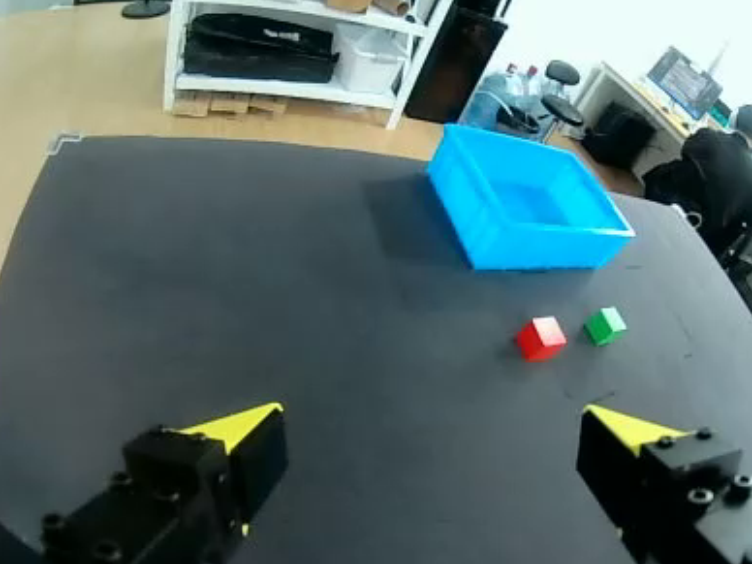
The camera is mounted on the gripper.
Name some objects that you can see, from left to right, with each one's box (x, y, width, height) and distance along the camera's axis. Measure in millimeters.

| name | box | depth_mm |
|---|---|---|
| wooden pallet | [172, 93, 115, 25] | 1451 |
| white metal shelf | [174, 72, 221, 37] | 1721 |
| black case | [184, 14, 155, 69] | 1469 |
| white plastic storage box | [335, 25, 70, 68] | 1674 |
| blue plastic bin | [428, 124, 206, 145] | 526 |
| red cube | [516, 316, 50, 44] | 354 |
| black office chair | [541, 60, 44, 83] | 2306 |
| green cube | [585, 306, 41, 41] | 411 |
| computer monitor | [649, 48, 72, 72] | 2372 |

